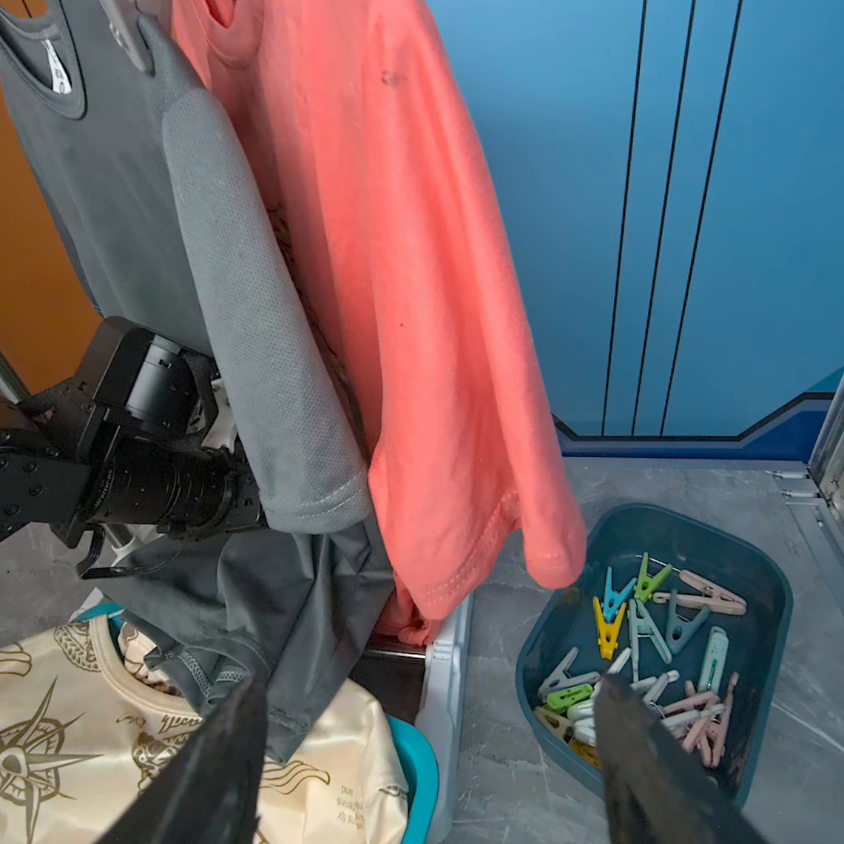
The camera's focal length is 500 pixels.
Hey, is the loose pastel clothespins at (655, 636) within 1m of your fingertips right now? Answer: Yes
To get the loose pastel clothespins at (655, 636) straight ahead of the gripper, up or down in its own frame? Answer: Down
